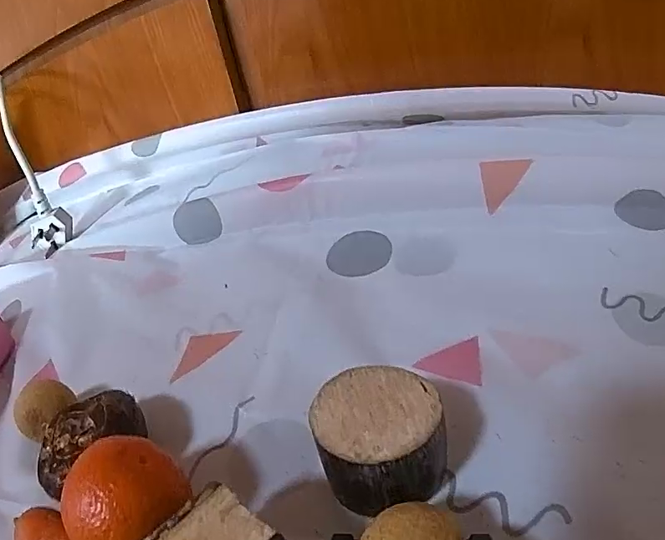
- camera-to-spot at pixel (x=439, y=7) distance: 0.340 m.
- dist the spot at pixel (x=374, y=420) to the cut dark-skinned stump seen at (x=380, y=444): 0.008 m.
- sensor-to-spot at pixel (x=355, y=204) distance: 0.257 m.
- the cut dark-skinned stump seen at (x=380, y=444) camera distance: 0.119 m.
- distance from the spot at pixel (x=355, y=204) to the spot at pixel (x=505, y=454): 0.155 m.
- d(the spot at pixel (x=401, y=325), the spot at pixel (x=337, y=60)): 0.266 m.
